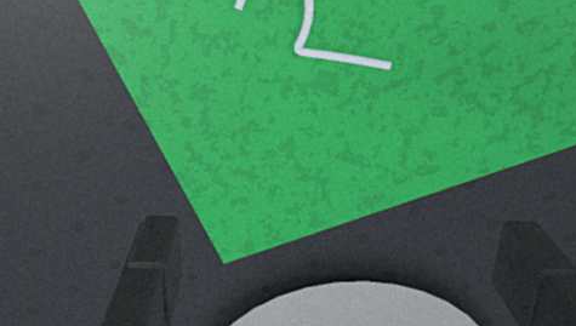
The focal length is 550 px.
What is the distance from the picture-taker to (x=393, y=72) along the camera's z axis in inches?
13.58

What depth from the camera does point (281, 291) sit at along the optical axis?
1.394 feet

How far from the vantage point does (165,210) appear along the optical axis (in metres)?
0.384

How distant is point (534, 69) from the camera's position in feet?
1.150

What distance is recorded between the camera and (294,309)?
16.46 inches

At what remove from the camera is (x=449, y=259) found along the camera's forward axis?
0.419 metres

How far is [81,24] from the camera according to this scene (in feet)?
1.041

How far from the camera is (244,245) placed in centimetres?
40.2
